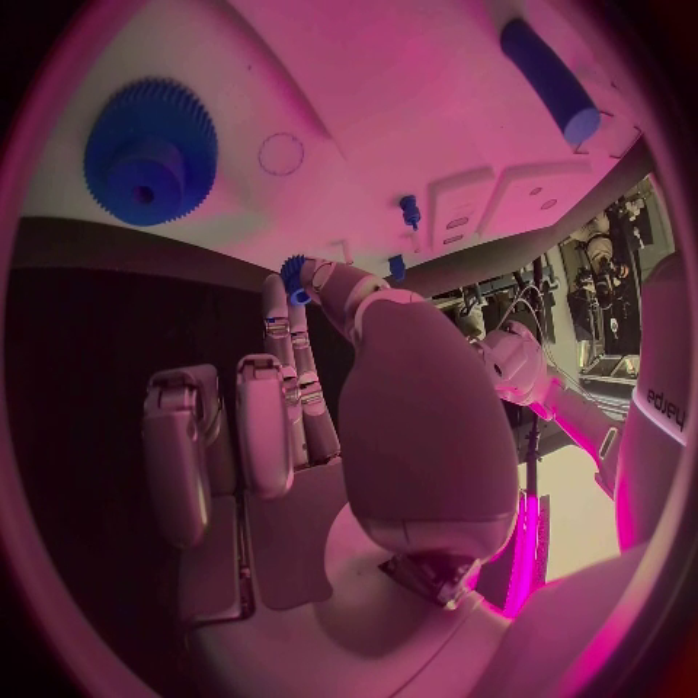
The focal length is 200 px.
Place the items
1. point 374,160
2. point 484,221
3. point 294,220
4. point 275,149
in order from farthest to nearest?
point 484,221 > point 294,220 > point 374,160 > point 275,149

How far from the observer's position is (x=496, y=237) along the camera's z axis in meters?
0.21

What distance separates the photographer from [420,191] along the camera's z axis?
127 mm

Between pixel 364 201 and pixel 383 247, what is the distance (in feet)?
0.28

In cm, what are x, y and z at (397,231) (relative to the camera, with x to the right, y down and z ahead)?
(5.5, -9.6, 18.2)

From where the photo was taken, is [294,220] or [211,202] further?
[294,220]

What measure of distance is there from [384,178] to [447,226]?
3.82 inches

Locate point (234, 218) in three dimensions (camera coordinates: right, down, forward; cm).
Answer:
(-7.2, -6.9, 10.8)

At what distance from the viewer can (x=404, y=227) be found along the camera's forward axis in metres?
0.18

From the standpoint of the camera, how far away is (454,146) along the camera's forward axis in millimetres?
85

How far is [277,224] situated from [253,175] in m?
0.05

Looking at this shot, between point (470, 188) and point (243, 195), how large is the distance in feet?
0.53

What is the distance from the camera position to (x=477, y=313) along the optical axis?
133.8 centimetres

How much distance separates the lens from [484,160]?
93 mm

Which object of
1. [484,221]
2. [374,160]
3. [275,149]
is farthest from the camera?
[484,221]

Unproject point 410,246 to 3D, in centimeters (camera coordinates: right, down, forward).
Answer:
(8.3, -10.0, 22.0)

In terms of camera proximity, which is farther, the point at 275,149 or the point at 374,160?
the point at 374,160

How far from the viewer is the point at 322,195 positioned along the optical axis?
11.5 cm

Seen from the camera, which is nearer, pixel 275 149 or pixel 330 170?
pixel 275 149

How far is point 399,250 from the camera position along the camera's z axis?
0.23 meters

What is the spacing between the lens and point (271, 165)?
81 millimetres

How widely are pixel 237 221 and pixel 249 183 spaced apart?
0.03 meters

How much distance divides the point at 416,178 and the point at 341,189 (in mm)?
55
